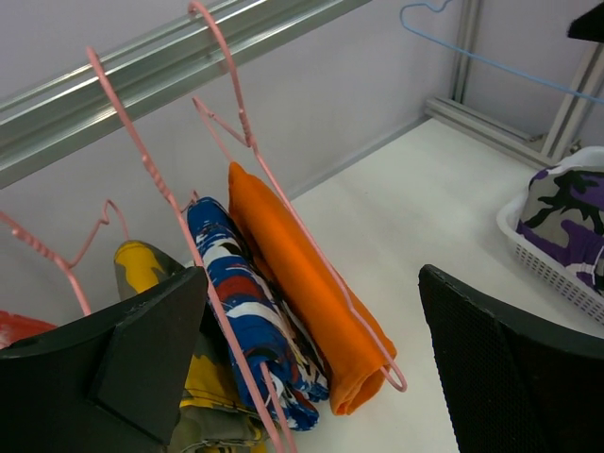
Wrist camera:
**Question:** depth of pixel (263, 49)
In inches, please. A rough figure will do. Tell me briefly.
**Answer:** Pixel (263, 49) is at a depth of 9 inches.

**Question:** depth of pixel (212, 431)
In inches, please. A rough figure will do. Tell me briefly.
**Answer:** Pixel (212, 431) is at a depth of 11 inches.

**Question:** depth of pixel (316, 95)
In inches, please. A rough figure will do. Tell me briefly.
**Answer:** Pixel (316, 95) is at a depth of 28 inches.

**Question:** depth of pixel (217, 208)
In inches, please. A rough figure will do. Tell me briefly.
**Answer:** Pixel (217, 208) is at a depth of 18 inches.

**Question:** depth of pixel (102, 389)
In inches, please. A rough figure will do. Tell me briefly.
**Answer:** Pixel (102, 389) is at a depth of 3 inches.

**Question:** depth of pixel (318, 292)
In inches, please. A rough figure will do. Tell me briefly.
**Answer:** Pixel (318, 292) is at a depth of 13 inches.

